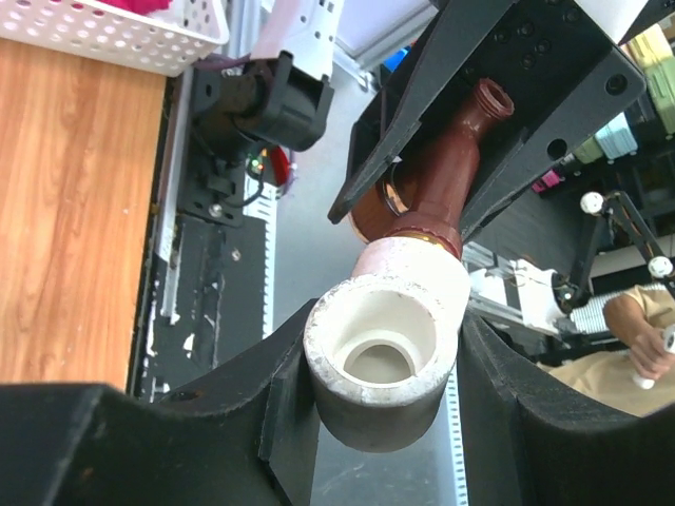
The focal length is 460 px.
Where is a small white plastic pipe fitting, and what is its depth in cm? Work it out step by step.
Pixel: (384, 320)
Endpoints: (344, 442), (417, 239)
Size in pixels = sqrt((417 - 344)^2 + (442 - 239)^2) = 216 px
Physical size ≈ 5.7 cm
Depth = focal length * physical size / size in pixels = 460 * 5.7 / 216 = 12.1 cm
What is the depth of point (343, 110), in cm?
71.9
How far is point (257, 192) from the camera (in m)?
0.526
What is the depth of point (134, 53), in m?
0.420
